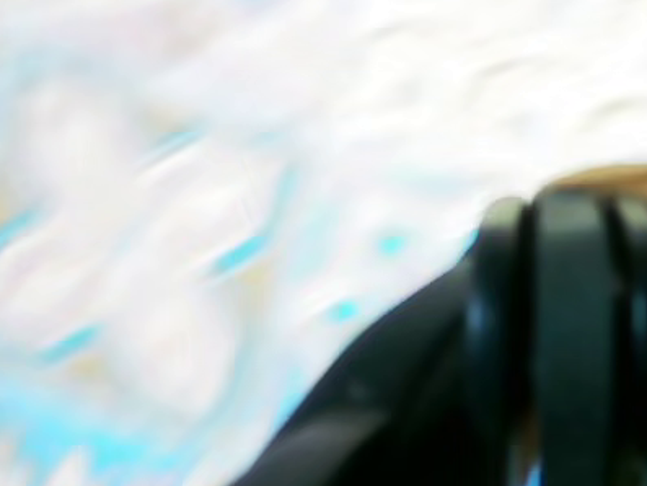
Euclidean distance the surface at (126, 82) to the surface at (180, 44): 1.7cm
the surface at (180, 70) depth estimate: 24.0cm
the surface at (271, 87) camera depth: 23.0cm
